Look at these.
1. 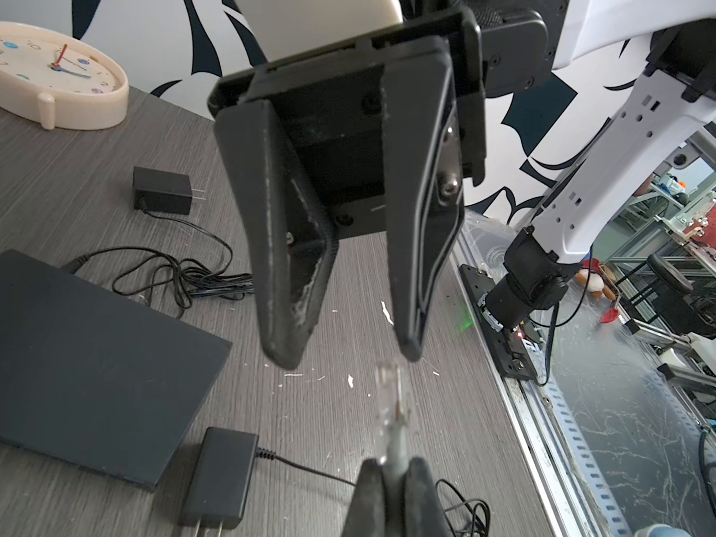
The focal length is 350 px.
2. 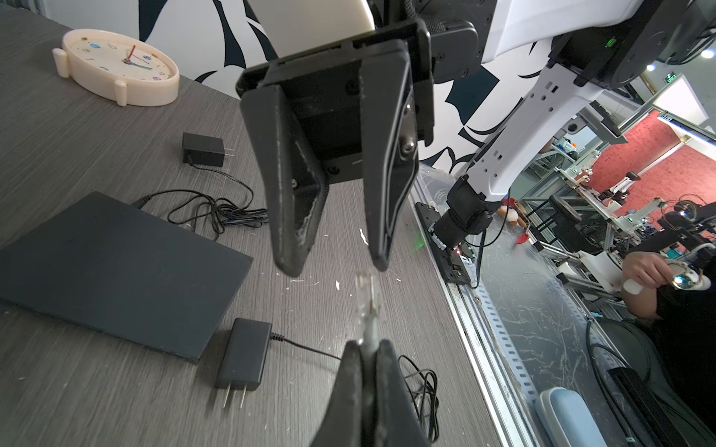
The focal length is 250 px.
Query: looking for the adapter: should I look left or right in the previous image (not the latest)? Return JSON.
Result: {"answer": "left"}
